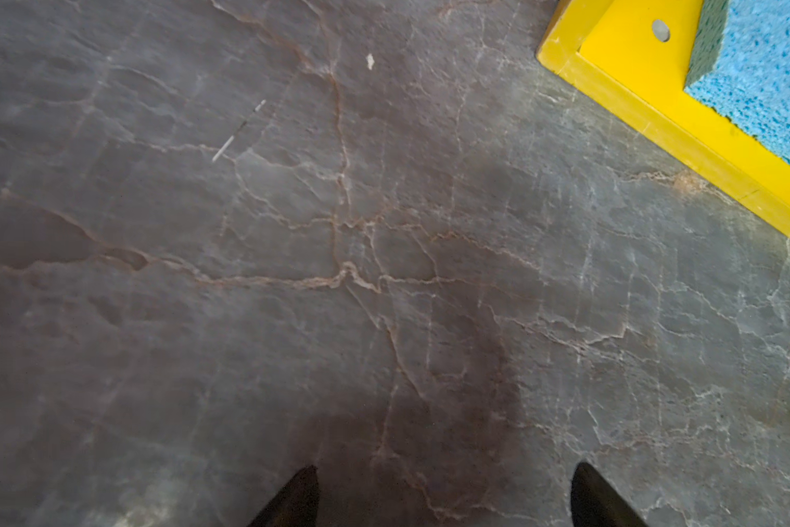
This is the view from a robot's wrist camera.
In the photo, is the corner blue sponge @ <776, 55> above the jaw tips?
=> Yes.
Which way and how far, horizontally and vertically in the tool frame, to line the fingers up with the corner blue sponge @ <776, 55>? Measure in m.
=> 0.140 m to the right, 0.101 m up.
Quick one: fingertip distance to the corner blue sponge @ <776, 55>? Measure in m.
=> About 0.203 m.
